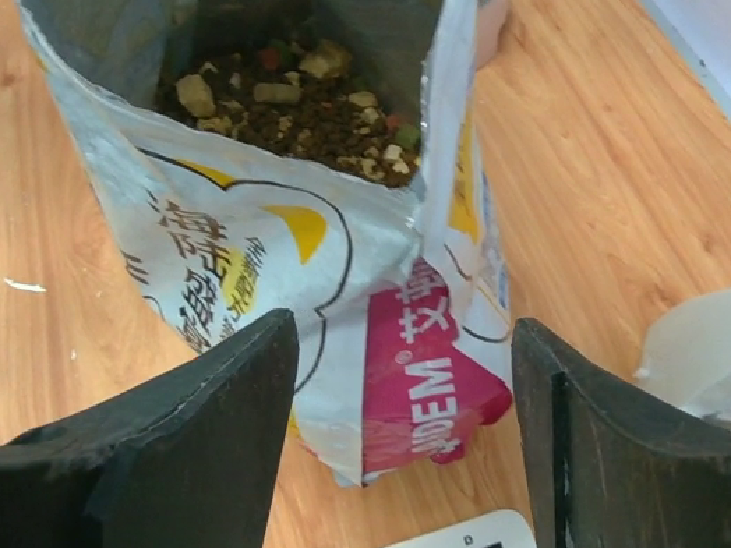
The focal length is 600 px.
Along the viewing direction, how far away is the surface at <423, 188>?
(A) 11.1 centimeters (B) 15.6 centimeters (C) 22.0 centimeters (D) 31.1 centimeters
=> B
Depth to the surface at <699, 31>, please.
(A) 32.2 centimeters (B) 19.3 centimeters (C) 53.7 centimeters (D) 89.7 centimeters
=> C
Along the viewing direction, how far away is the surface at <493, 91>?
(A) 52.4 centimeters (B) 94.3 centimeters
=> A
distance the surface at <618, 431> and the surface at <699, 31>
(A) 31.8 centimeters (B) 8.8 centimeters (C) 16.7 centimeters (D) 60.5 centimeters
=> D
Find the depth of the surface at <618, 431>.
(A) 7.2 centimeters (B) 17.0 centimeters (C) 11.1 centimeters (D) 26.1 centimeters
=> A
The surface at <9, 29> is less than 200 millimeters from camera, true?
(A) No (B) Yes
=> A
